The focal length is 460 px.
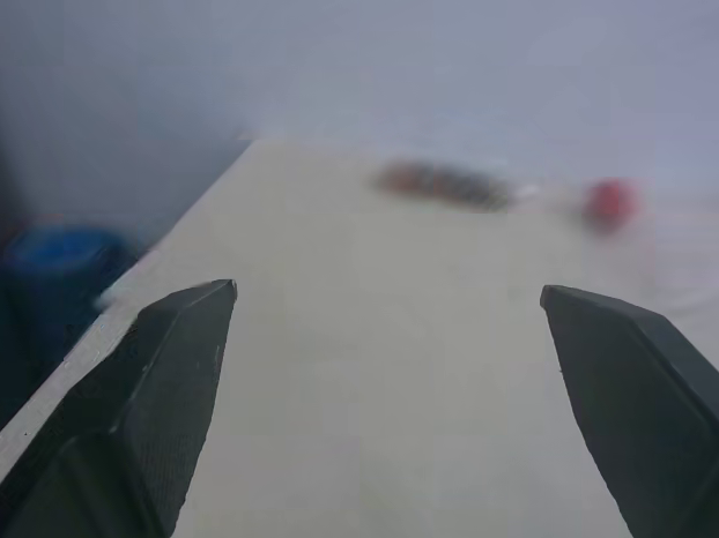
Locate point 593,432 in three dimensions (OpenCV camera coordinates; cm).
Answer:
(4.2, 3.0, 8.2)

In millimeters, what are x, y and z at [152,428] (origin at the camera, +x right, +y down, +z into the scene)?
(-29, 23, 64)

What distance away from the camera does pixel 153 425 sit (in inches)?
2.52

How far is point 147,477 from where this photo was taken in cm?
6.2

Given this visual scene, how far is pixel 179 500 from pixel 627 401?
0.242 ft

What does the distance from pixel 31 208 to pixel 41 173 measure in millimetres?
73

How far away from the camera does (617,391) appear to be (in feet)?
0.246

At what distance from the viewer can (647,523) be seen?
0.068 m

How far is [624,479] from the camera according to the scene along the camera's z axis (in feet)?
0.239

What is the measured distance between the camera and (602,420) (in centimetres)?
7.9

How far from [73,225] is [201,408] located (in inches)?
36.33

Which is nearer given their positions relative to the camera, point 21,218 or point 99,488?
point 99,488

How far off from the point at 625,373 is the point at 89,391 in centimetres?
8.1

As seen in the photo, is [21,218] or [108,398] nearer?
[108,398]

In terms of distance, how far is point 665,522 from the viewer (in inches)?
2.55

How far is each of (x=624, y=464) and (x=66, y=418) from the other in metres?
0.083

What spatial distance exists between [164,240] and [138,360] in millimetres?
455

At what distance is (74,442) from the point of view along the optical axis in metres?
0.055

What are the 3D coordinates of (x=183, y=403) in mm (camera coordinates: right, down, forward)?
(-29, 22, 73)

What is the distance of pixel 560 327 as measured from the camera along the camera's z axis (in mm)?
95
